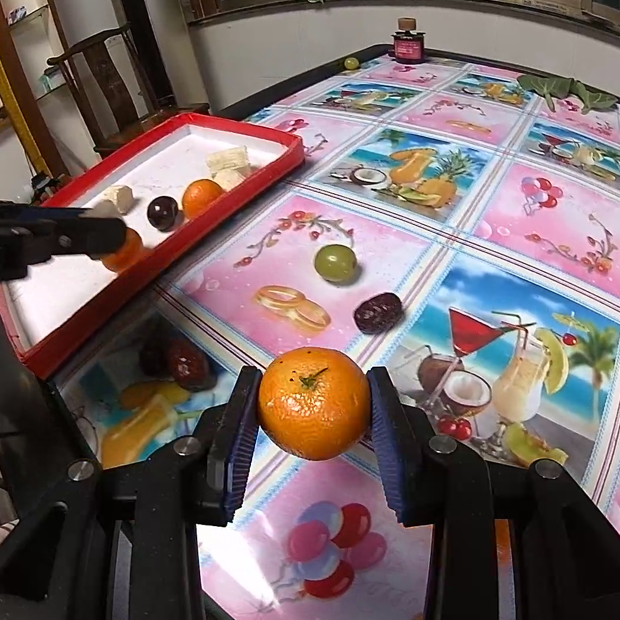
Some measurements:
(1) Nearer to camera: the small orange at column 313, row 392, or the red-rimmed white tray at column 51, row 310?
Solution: small orange
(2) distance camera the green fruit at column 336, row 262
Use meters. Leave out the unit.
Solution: 0.217
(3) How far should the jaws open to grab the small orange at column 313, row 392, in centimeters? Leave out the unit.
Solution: 3.3
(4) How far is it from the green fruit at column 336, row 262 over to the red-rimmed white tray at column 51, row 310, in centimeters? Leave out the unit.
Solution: 23.6
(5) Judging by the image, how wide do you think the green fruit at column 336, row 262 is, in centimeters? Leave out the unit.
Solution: 2.6
